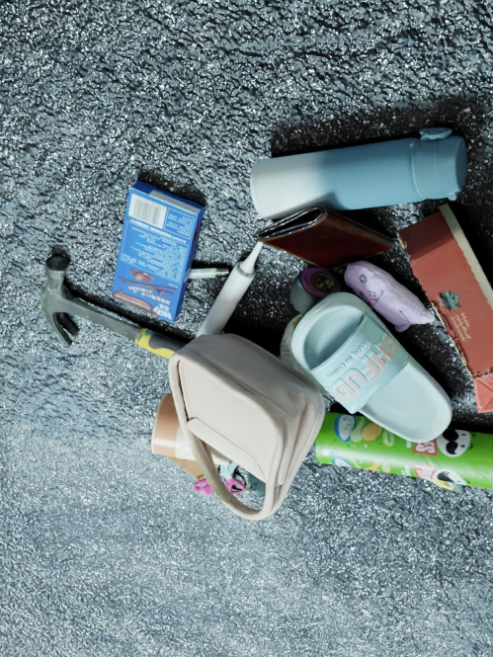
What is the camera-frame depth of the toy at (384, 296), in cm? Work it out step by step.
Edge pixels: (352, 262), (421, 324)
Real span parallel to the image plane ≈ 10.4 cm
Apparent span = sqrt((421 - 352)^2 + (324 - 262)^2) = 93 px
Focal length ≈ 910 px
Distance = focal length * real span / apparent span = 910 * 10.4 / 93 = 101.8 cm
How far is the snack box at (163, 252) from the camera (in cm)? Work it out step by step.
Edge pixels: (170, 192), (140, 310)
Real span parallel to the image plane ≈ 14.3 cm
Apparent span = sqrt((170 - 140)^2 + (310 - 192)^2) = 122 px
Distance = focal length * real span / apparent span = 910 * 14.3 / 122 = 106.7 cm
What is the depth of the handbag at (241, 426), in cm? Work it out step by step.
Edge pixels: (169, 360), (299, 469)
Real span parallel to the image plane ≈ 20.8 cm
Apparent span = sqrt((299 - 169)^2 + (469 - 360)^2) = 170 px
Distance = focal length * real span / apparent span = 910 * 20.8 / 170 = 111.3 cm
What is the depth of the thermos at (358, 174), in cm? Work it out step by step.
Edge pixels: (249, 185), (467, 161)
Real span parallel to the image plane ≈ 22.0 cm
Apparent span = sqrt((467 - 249)^2 + (185 - 161)^2) = 219 px
Distance = focal length * real span / apparent span = 910 * 22.0 / 219 = 91.4 cm
